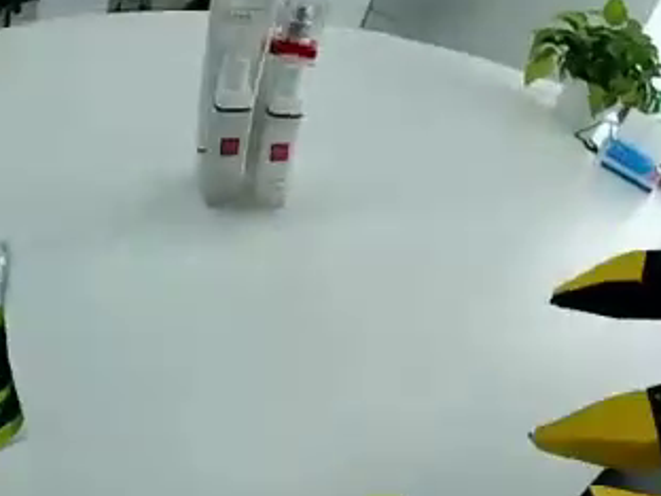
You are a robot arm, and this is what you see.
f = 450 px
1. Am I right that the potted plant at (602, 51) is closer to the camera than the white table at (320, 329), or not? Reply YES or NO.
NO
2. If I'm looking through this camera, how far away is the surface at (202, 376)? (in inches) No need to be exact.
It's 9in away.
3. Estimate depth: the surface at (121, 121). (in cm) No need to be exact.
I'd say 44cm.
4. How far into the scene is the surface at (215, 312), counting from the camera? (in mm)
Depth: 270mm.
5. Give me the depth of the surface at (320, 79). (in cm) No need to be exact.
70cm.
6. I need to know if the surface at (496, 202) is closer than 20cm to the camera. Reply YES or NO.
NO
